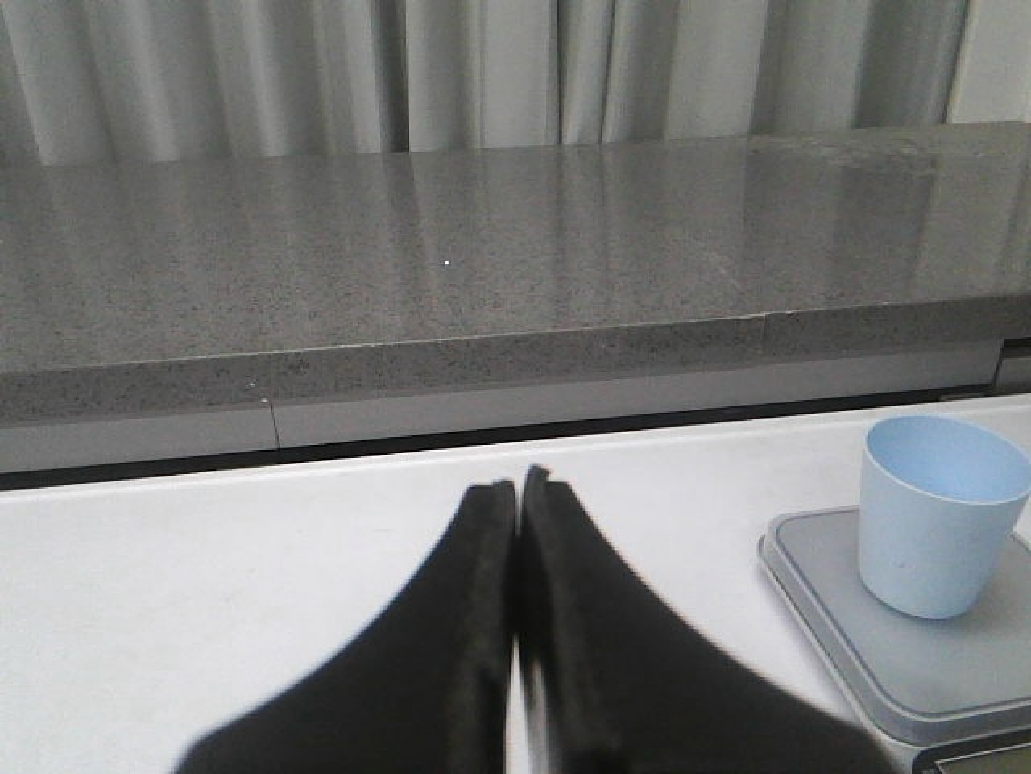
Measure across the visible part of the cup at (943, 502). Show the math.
True size ≈ 9.9 cm
Edges: (933, 618), (951, 419)
Size in the image = sqrt((951 - 933)^2 + (618 - 419)^2) = 200 px
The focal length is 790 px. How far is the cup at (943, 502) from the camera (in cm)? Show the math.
Distance = focal length * true size / size in the image = 790 * 9.9 / 200 = 39.1 cm
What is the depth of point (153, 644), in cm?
43.9
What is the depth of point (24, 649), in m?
0.436
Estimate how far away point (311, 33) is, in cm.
104.6
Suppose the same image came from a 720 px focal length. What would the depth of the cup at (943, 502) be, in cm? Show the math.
Distance = focal length * true size / size in the image = 720 * 9.9 / 200 = 35.6 cm
